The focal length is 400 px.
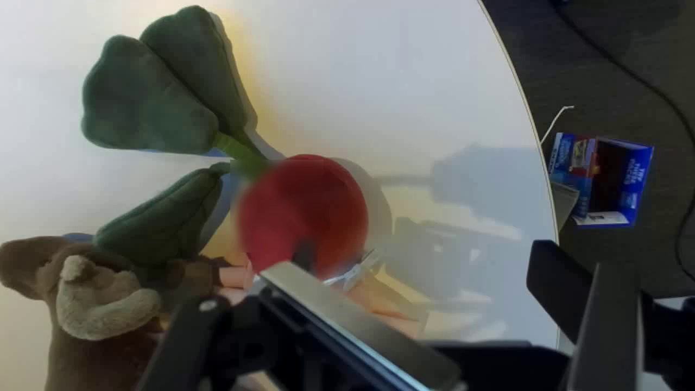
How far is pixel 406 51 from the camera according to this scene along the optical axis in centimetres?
25.2

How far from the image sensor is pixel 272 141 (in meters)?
0.266

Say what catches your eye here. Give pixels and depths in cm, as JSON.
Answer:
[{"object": "blue box", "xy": [602, 182], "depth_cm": 121.0}]

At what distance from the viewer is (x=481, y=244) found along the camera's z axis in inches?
11.20

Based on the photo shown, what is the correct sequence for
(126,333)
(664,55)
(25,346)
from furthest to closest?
(664,55)
(25,346)
(126,333)

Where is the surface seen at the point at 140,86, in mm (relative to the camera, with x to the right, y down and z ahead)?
(-128, -68, 244)

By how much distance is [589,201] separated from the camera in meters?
1.235

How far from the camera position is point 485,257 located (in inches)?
11.29

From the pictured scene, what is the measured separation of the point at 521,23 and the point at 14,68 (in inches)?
46.69

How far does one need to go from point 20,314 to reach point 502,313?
1.182 ft

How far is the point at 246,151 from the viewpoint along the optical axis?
25.8 centimetres

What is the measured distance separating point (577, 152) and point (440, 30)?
1.120 m

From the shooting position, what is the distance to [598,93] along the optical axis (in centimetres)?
118.2

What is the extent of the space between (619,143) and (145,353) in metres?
1.313

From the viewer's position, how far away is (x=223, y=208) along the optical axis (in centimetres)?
27.7

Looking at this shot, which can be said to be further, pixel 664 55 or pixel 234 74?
pixel 664 55

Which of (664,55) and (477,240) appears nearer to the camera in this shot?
(477,240)

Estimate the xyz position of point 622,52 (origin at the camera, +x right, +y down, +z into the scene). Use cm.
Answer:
(78.5, -41.9, 114.9)
